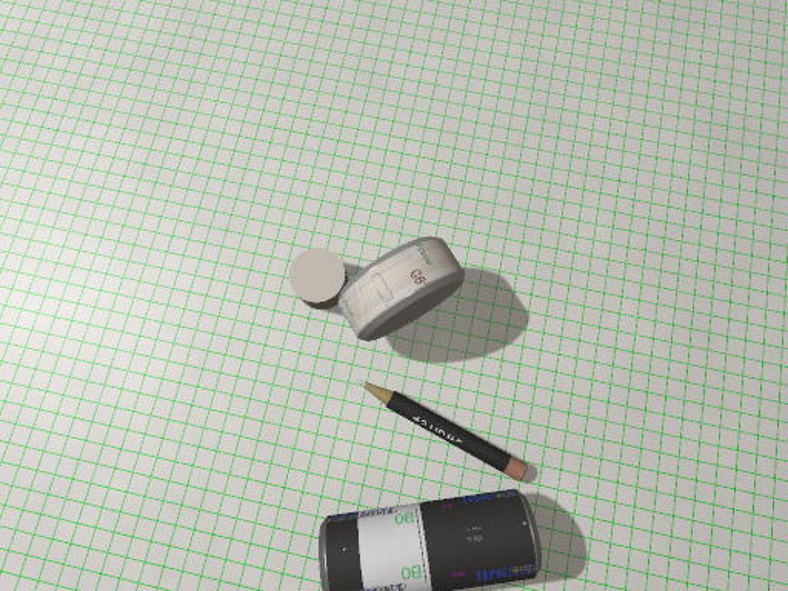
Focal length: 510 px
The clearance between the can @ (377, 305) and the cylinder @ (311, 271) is 0.8 centimeters.
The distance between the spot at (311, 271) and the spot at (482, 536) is 20.7 centimeters.
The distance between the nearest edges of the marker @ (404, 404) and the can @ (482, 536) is 0.9 centimeters.
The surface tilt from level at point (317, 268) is 0°.
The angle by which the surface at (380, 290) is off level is 22°.
